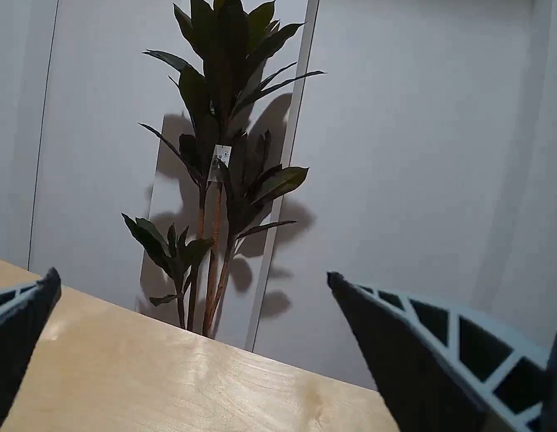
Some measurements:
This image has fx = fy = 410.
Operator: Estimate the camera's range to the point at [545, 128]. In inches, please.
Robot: approximately 50.9 inches
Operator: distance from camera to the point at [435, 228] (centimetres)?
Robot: approximately 159.4 centimetres
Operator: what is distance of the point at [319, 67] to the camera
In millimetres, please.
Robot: approximately 1575 millimetres
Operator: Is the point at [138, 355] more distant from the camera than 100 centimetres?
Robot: nope
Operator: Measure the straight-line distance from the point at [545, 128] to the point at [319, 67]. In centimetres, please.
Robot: approximately 81.1 centimetres
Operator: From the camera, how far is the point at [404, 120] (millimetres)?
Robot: approximately 1549 millimetres
